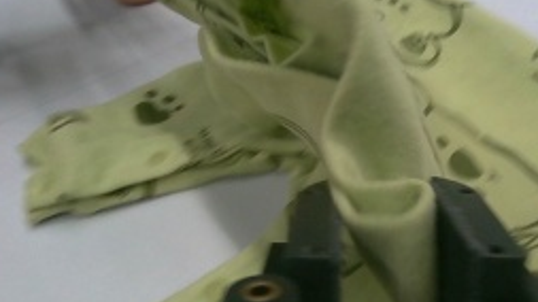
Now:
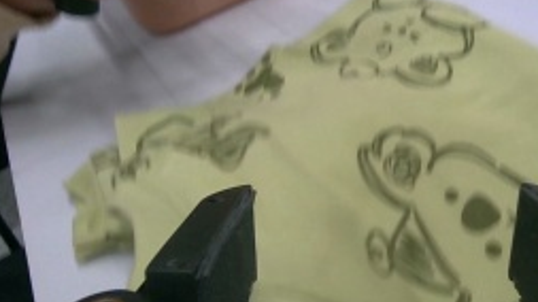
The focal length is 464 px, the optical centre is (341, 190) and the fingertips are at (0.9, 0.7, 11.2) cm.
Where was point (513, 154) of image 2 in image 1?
[496, 125]
